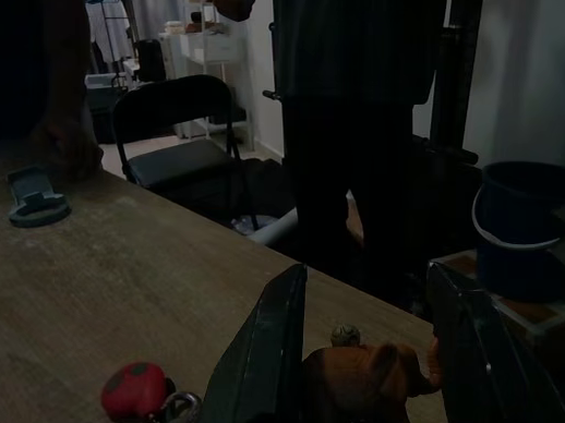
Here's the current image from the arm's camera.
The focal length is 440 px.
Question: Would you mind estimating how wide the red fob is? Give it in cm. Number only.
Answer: 4.3

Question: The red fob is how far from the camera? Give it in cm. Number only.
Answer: 28.2

